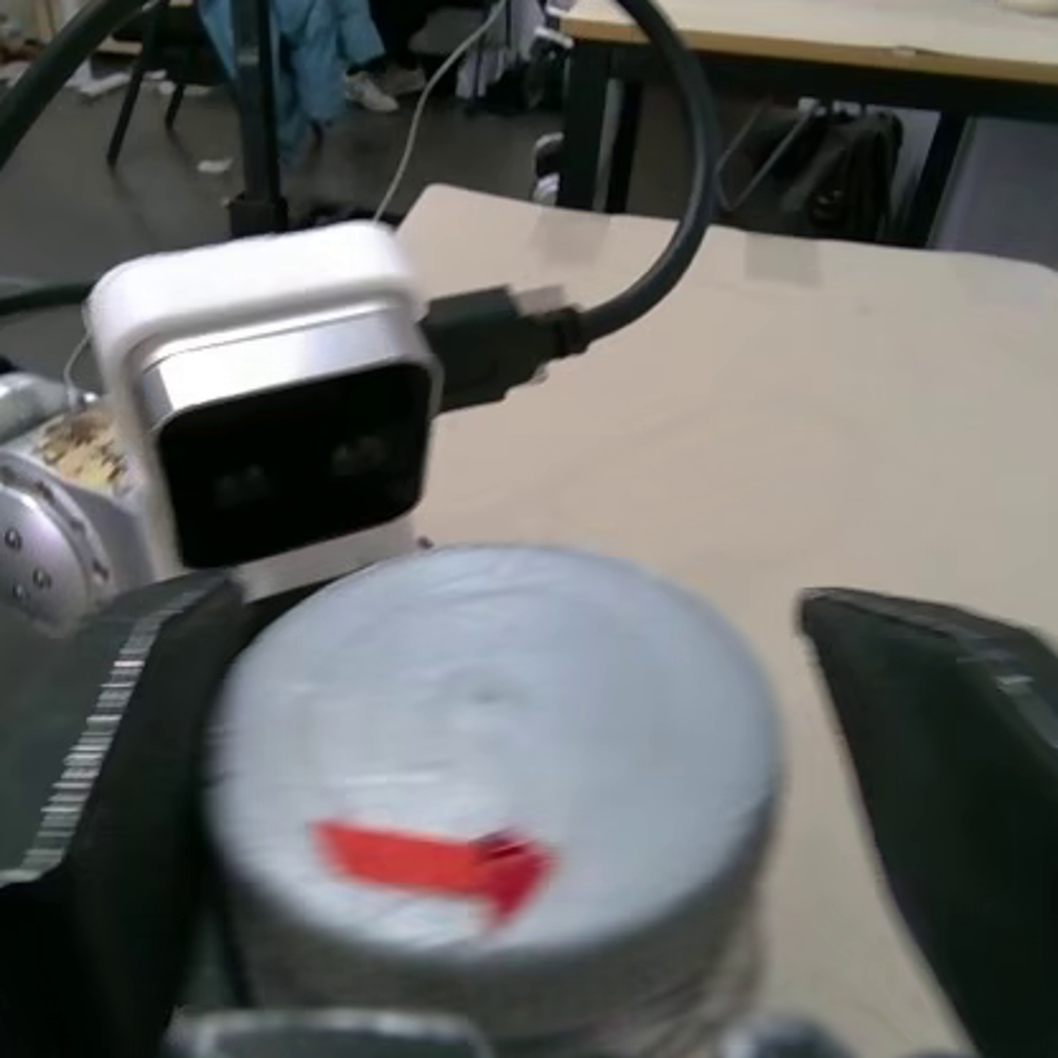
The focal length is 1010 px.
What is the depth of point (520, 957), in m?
0.07
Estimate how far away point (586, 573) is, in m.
0.10
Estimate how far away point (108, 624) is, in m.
0.08
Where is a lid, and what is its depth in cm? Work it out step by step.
Location: (494, 782)
Edges: (208, 779), (769, 849)
Apparent size = √((769 − 208)² + (849 − 779)²) = 565 px
Actual size ≈ 4.4 cm
Distance = focal length × actual size ÷ apparent size = 1010 × 4.4 ÷ 565 = 7.9 cm
